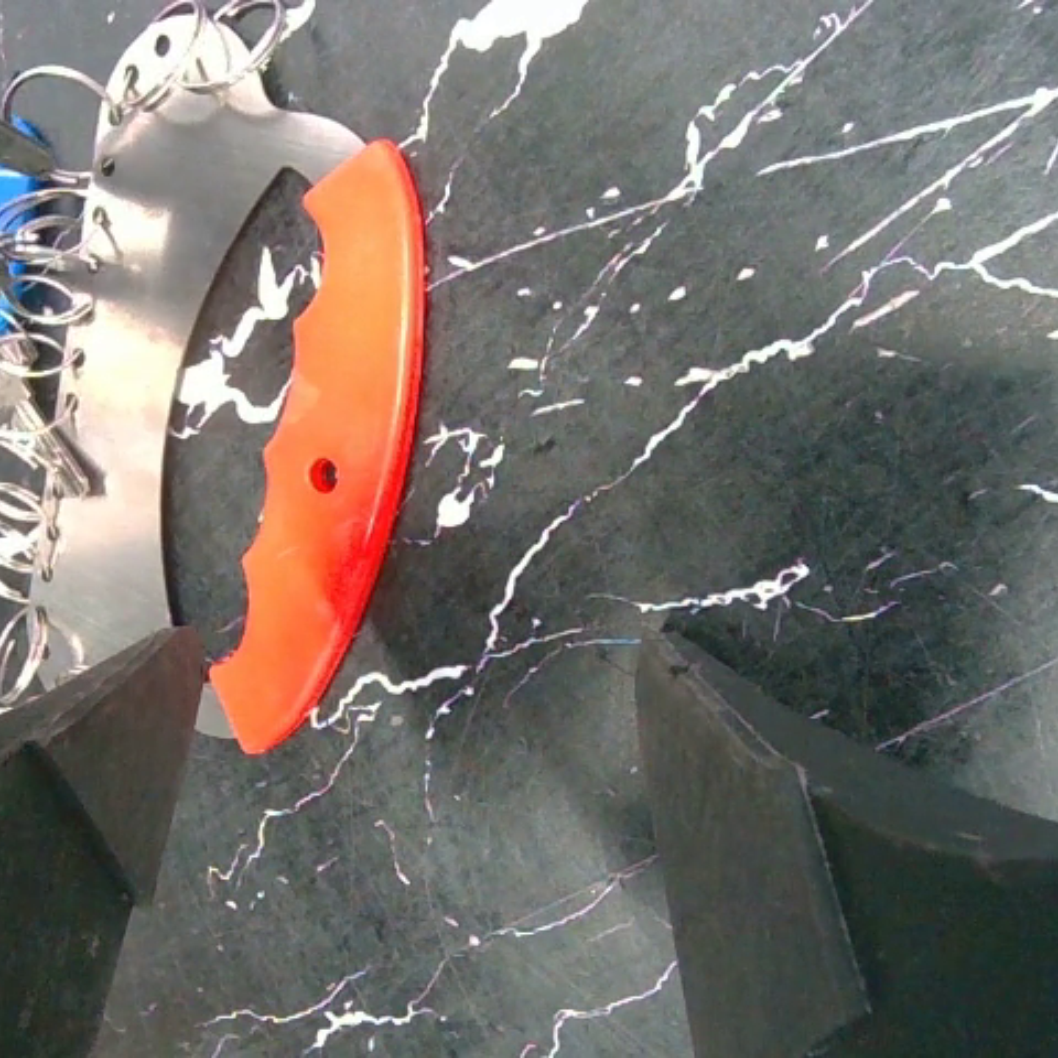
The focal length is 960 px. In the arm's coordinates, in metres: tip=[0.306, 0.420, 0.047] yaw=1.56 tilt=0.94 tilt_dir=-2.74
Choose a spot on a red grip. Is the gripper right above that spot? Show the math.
Red grip: pixel (338, 450)
Spot straight below the gripper: (479, 632)
Error right in the image: about -0.026 m
Error up in the image: about 0.033 m
Image right, in the arm's axes = (cos(yaw), sin(yaw)) = (cos(1.56), sin(1.56)) = (0.011, 1.000)
Image up, in the arm's axes = (-sin(yaw), cos(yaw)) = (-1.000, 0.011)
Move = error right * image right + error up * image up = -0.026 * (0.011, 1.000) + 0.033 * (-1.000, 0.011) = (-0.033, -0.026) m
Goal = tip + move = (0.306, 0.420) + (-0.033, -0.026) = (0.273, 0.394) m
Distance to move = sqrt((-0.033)^2 + (-0.026)^2) = 0.042 m
Lined up (within 0.02 m)? 0.042 >= 0.02, so no
